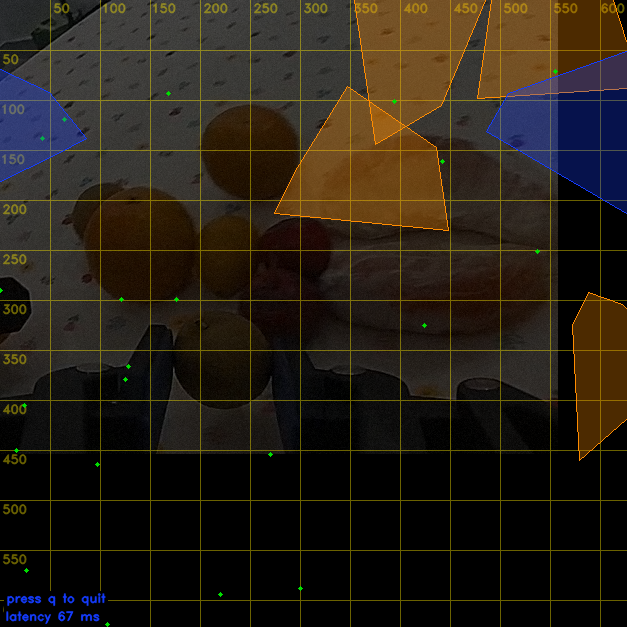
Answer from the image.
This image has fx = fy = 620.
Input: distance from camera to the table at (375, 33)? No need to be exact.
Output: 34 cm.
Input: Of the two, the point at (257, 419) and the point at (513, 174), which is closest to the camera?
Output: The point at (257, 419).
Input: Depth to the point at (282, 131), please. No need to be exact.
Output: 24 cm.
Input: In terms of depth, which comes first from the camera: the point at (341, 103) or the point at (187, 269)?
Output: The point at (187, 269).
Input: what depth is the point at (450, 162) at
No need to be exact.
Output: 21 cm.
